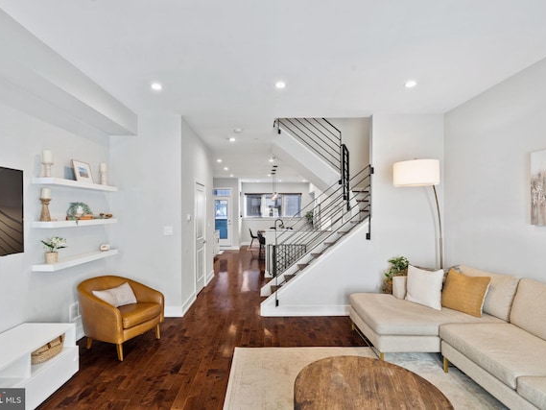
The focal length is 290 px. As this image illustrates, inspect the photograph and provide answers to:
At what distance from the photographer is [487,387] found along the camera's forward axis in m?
2.17

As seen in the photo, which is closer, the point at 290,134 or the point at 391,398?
the point at 391,398

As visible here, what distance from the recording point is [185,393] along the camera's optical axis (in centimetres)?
237

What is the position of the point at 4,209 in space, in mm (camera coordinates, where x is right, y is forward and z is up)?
(-2191, 2279, -39)

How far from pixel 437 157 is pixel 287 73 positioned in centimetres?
260

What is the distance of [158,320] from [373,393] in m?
2.49

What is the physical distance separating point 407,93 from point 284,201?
9.28 m

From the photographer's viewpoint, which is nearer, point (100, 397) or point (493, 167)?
point (100, 397)

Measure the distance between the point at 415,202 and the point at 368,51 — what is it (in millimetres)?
2426

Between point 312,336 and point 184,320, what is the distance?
1771mm

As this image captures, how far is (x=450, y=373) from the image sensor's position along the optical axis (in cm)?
270

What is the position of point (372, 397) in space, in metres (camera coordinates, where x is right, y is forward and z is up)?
(0.59, 1.70, -1.14)

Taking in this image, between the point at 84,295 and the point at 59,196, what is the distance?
3.61ft

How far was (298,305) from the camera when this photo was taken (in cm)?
417

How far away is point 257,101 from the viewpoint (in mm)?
3578

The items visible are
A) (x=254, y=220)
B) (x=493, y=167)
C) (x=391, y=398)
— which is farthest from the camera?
(x=254, y=220)

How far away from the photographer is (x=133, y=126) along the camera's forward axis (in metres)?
3.91

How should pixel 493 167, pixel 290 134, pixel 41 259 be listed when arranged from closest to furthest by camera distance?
pixel 41 259
pixel 493 167
pixel 290 134

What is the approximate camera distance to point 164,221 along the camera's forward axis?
13.3 feet

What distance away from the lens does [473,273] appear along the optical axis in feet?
10.6

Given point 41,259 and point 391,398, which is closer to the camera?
point 391,398

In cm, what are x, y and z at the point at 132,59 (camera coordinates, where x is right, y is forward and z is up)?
(-127, 256, 132)

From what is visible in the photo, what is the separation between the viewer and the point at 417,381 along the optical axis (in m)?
1.87
